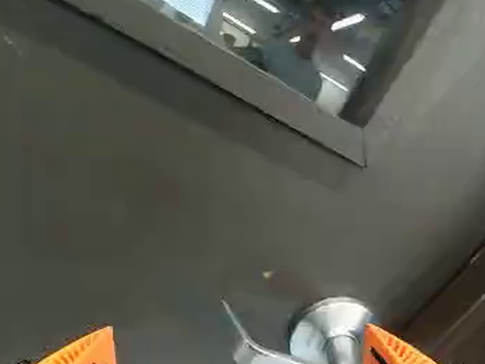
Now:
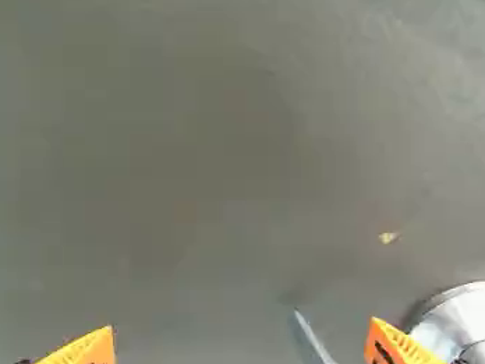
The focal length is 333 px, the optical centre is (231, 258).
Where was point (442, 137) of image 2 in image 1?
[287, 214]
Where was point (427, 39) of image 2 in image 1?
[267, 162]
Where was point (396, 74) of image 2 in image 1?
[253, 181]
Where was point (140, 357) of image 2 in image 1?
out of view
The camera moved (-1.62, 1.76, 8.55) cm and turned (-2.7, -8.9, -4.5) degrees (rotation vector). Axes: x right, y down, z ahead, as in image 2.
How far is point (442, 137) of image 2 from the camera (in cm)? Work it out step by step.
In image 1: (287, 214)
Lens distortion: small
Without the rotation = (287, 214) rotated by (2.7, 8.9, 4.5) degrees = (347, 203)
Parallax in x = 347 − 442 = -95 px
Pixels from centre = 347 − 231 = 116 px
Depth = (focal length × move right − pixels from centre × move ahead) ÷ parallax = (333 × (-1.62) − 116 × 8.55) ÷ (-95) = (-539.46 − 991.8) ÷ (-95) = -1531.26 ÷ (-95) = 16.1 cm
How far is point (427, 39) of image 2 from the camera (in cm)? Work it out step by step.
In image 1: (267, 162)
Lens distortion: small
Without the rotation = (267, 162) rotated by (2.7, 8.9, 4.5) degrees = (330, 147)
Parallax in y = 147 − 39 = 108 px
Pixels from centre = 147 − 258 = -111 px
Depth = (focal length × move down − pixels from centre × move ahead) ÷ parallax = (333 × 1.76 − (-111) × 8.55) ÷ 108 = (586.08 − (-949.05)) ÷ 108 = 1535.13 ÷ 108 = 14.2 cm
